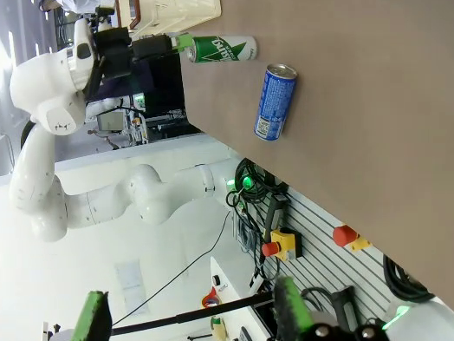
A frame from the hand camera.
Edge to edge, the blue can at (274,100) spans 5.2 cm.
